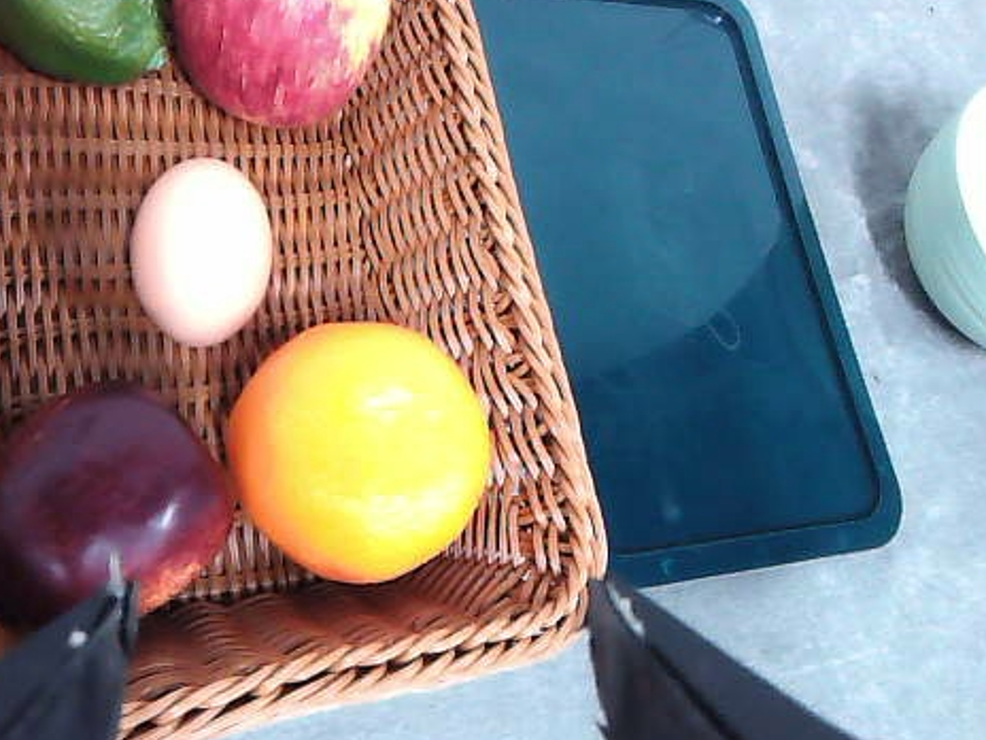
### If you start at the egg and move toward the dark red fruit at (105,473) in the picture, do you go down or up?
Down.

### Is the egg slimmer than 3 cm? (Y/N)
N.

